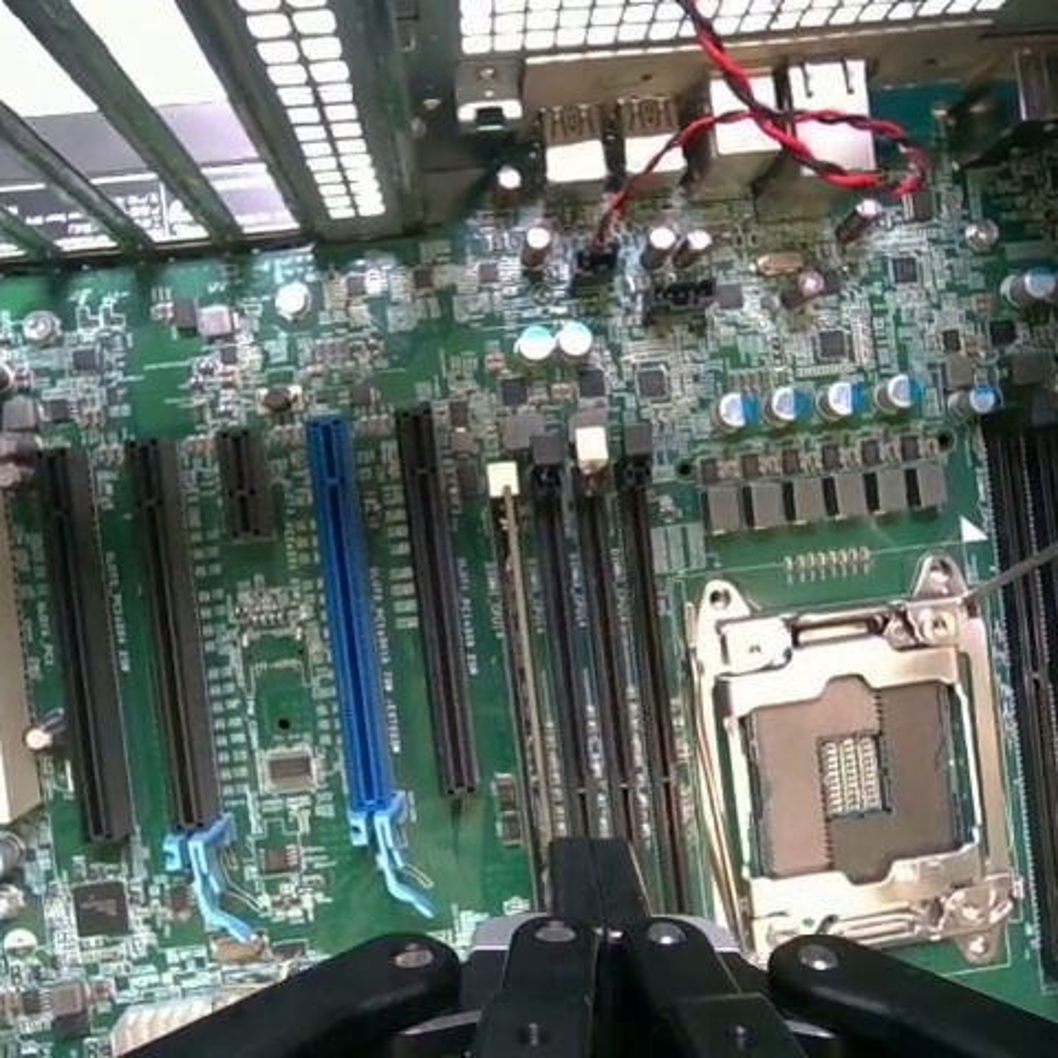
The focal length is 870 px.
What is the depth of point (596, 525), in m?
0.21
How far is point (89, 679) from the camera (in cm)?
19.8
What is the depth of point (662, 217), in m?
0.21
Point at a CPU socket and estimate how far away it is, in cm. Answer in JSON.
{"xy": [849, 726], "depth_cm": 21.3}
